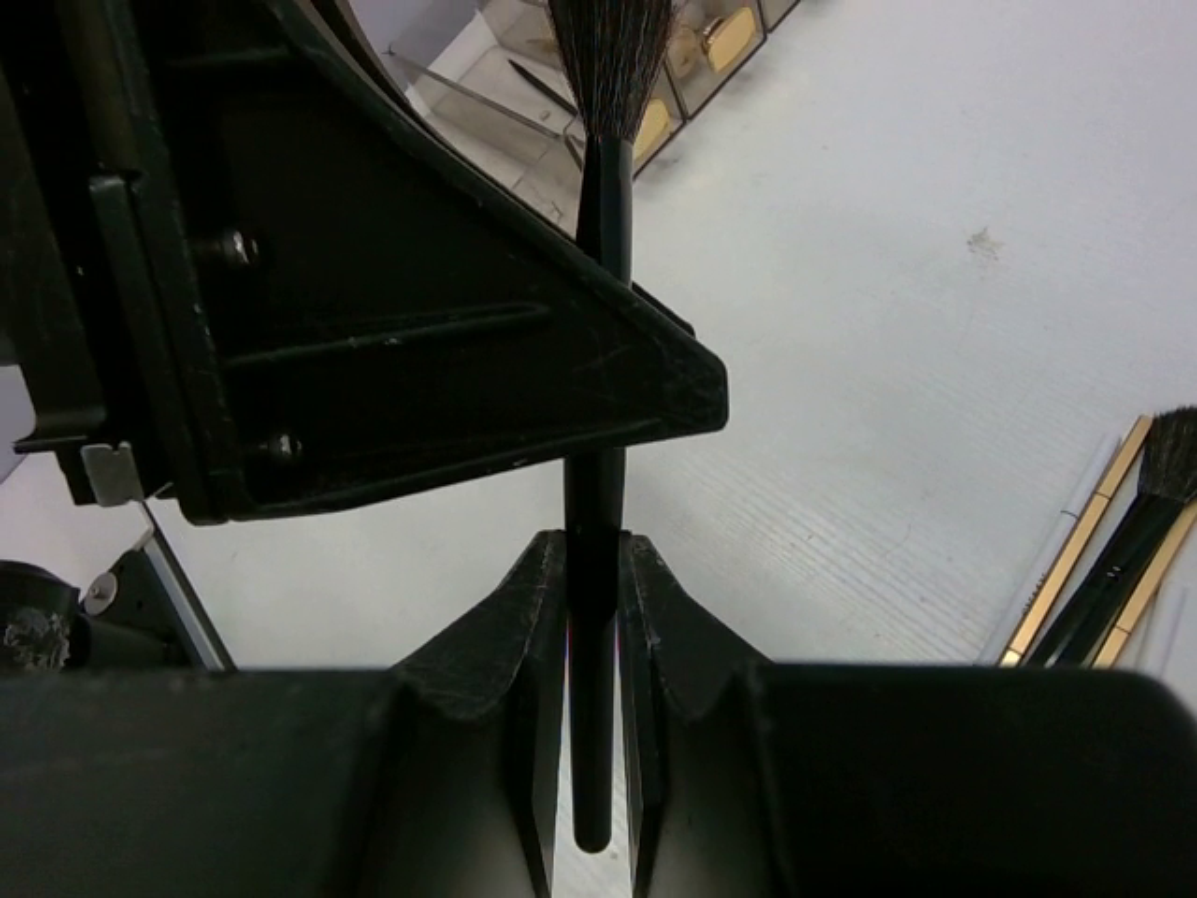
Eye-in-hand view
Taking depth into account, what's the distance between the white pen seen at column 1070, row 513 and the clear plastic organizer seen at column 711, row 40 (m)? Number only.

0.325

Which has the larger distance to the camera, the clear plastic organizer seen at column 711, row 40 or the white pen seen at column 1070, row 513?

clear plastic organizer

